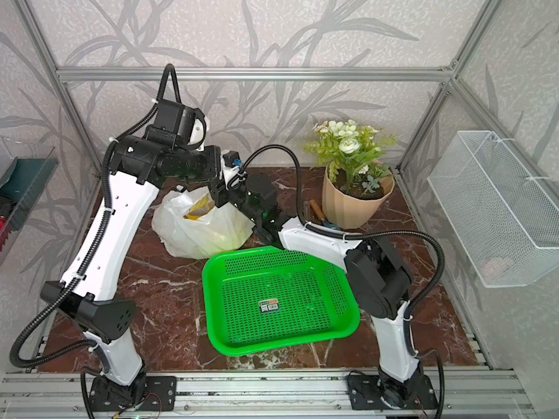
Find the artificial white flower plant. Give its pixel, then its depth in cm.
(350, 150), 85.7 cm
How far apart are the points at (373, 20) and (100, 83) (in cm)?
82.3
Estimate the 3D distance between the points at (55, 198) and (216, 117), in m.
0.58
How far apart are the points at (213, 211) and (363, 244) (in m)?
0.40
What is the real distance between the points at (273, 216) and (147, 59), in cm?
60.7
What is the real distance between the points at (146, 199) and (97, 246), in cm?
9.3
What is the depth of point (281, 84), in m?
1.01
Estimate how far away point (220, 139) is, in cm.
116.8
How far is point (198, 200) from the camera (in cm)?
88.6
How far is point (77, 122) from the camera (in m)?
1.07
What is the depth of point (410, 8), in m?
0.84
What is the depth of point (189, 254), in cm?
91.7
